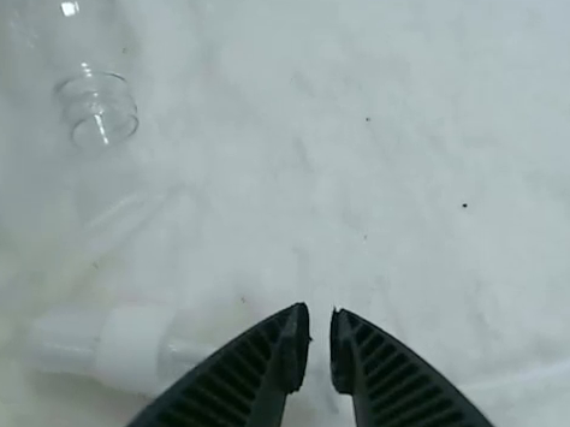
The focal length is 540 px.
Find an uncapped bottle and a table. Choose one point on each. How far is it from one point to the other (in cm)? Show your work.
Uncapped bottle: pixel (81, 77), depth ≈ 17.5 cm
Table: pixel (486, 142), depth ≈ 16.2 cm
Offset across the image ≈ 12.9 cm
Depth offset = 17.5 − 16.2 = 1.3 cm
Total distance = √(offset across the image² + depth offset²) = √(12.9² + 1.3²) = 13.0 cm
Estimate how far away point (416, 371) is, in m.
0.108
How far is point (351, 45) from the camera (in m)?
0.171
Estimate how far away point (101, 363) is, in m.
0.137
